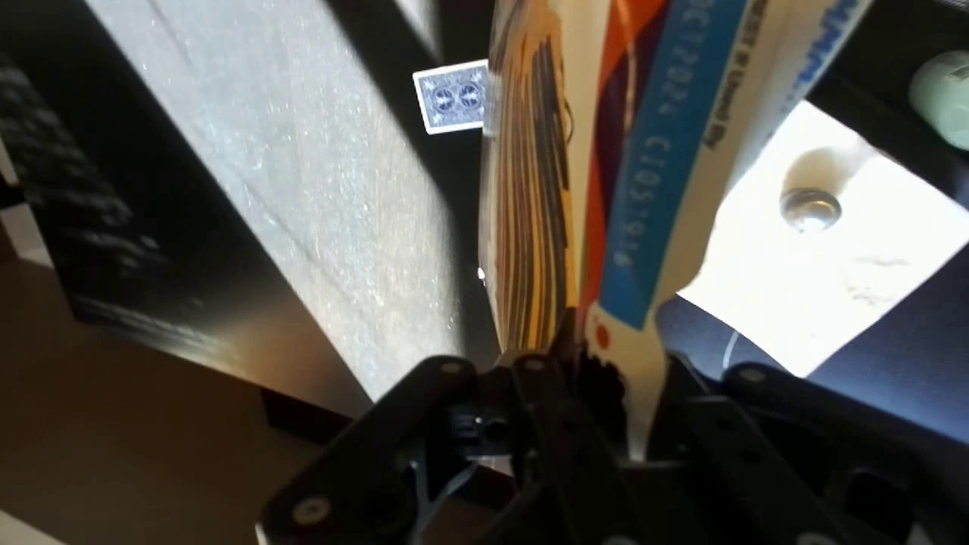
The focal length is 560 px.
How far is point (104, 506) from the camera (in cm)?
130.0
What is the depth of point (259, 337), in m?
0.918
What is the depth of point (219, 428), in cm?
153.1
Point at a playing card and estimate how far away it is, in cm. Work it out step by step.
Location: (449, 85)
Endpoints: (449, 65), (459, 129)
Span in pixels = √((459 − 449)² + (129 − 65)²) = 65 px
Real span ≈ 6.4 cm
Depth = focal length × real span ÷ span in pixels = 560 × 6.4 ÷ 65 = 55.1 cm
